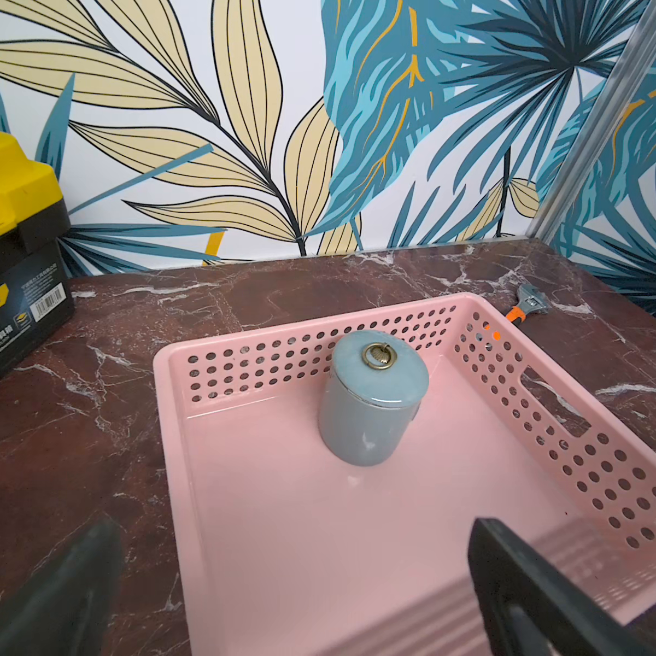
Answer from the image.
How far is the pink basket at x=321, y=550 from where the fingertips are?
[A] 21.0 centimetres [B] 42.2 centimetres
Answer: A
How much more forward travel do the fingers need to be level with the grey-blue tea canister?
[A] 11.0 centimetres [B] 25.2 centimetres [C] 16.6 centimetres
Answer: C
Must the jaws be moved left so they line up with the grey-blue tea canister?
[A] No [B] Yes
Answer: A
